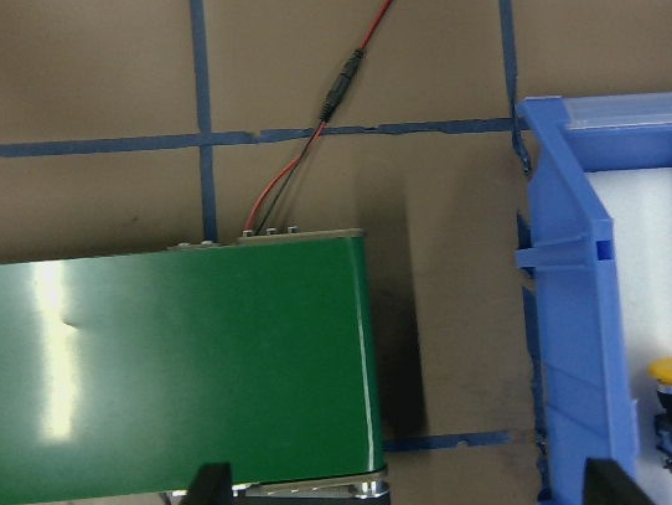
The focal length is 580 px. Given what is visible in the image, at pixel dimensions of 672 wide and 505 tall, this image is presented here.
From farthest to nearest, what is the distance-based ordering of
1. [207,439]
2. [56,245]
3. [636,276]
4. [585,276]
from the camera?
[56,245]
[636,276]
[207,439]
[585,276]

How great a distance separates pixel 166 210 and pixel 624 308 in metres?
0.342

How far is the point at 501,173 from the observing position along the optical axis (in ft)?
1.439

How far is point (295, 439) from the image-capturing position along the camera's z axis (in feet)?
1.184

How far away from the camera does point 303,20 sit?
0.444 metres

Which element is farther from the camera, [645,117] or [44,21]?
[44,21]

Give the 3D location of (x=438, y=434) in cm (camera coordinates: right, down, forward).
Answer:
(7.7, 13.8, 43.0)

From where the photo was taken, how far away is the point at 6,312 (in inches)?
14.48

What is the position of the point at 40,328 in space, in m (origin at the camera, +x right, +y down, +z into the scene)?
(-0.184, 0.047, 0.367)

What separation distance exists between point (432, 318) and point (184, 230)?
0.198 metres

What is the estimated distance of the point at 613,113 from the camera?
380 millimetres

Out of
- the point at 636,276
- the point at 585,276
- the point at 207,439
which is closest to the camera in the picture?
the point at 585,276

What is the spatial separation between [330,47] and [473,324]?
23.7cm

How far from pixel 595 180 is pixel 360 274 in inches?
7.39

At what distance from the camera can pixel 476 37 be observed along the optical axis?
0.443m

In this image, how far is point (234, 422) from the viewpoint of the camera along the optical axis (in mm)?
363

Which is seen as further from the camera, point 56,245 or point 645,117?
point 56,245

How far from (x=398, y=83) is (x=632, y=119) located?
0.550 ft

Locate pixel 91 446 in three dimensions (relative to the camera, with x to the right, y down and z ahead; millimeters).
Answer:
(-152, 120, 362)

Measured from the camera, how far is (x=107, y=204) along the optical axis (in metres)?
0.439

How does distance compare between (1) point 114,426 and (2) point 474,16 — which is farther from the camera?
(2) point 474,16

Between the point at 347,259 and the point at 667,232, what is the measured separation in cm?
23.6

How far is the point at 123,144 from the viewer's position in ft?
1.449
